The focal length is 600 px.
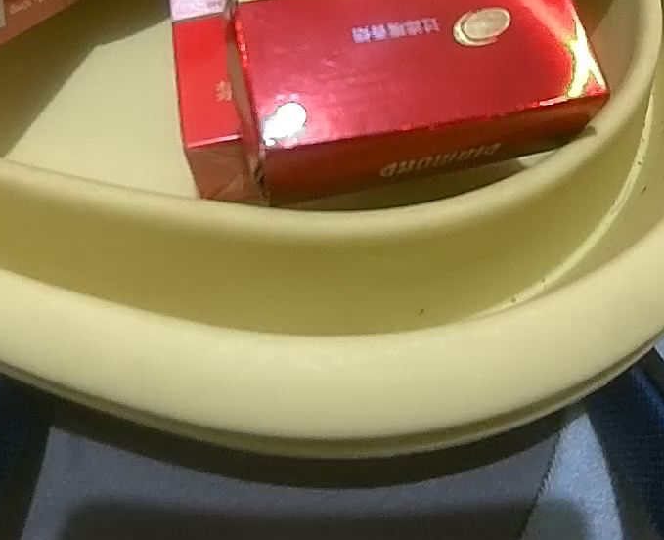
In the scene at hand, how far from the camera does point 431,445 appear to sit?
79 mm

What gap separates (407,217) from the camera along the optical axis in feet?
0.284

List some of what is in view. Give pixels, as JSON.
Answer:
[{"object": "pale yellow basin", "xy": [282, 326]}]

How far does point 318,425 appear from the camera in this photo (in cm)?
7.2

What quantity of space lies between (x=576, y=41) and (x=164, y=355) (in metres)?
0.077

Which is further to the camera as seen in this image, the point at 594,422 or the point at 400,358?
the point at 594,422

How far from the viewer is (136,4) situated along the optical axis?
141 mm

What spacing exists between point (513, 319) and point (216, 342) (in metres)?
0.037

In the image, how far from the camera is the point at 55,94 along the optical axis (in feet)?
0.422

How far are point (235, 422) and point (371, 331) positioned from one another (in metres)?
0.032

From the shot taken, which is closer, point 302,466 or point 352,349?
point 352,349

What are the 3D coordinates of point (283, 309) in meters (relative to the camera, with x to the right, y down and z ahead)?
(-0.008, 0.006, 0.095)

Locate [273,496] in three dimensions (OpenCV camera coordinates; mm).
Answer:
(-10, 40, 99)

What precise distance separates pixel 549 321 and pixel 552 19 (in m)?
0.049

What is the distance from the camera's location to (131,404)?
0.240 feet

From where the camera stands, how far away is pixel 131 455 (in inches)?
3.96

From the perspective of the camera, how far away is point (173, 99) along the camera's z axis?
0.128m
